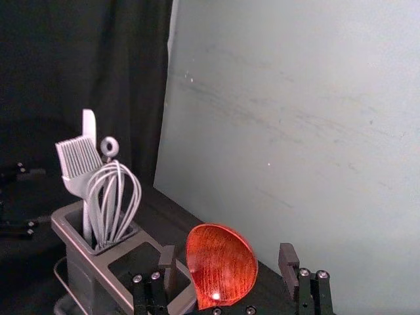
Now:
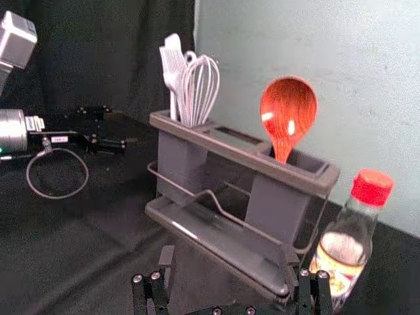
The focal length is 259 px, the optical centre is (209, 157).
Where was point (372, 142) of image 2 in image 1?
[347, 197]
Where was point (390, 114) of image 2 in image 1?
[369, 172]
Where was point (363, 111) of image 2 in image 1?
[341, 164]
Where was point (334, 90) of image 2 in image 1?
[313, 135]
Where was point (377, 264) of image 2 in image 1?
out of view
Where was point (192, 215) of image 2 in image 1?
out of view
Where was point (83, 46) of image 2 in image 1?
[29, 50]
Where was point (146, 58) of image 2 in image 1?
[109, 68]
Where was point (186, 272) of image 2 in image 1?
out of view
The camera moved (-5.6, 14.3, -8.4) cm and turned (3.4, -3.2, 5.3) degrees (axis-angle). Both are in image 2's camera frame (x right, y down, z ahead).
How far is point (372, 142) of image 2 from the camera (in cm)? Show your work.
Match in image 1: (347, 197)
Lens distortion: small
With the camera's turn undone = (347, 197) rotated by (-3.4, 3.2, -5.3) degrees = (372, 200)
Shift in y = 200 - 142 = 58 px
Pixels from centre = 200 - 157 = 43 px
Depth = (focal length * move down - pixels from centre * move ahead) / shift = (259 * 14.3 - 43 * (-8.4)) / 58 = (3703.7 - (-361.2)) / 58 = 4064.9 / 58 = 70.1 cm
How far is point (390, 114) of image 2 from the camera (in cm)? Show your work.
Match in image 1: (369, 172)
Lens distortion: small
With the camera's turn undone = (369, 172) rotated by (-3.4, 3.2, -5.3) degrees = (392, 172)
Shift in y = 172 - 114 = 58 px
Pixels from centre = 172 - 157 = 15 px
Depth = (focal length * move down - pixels from centre * move ahead) / shift = (259 * 14.3 - 15 * (-8.4)) / 58 = (3703.7 - (-126)) / 58 = 3829.7 / 58 = 66.0 cm
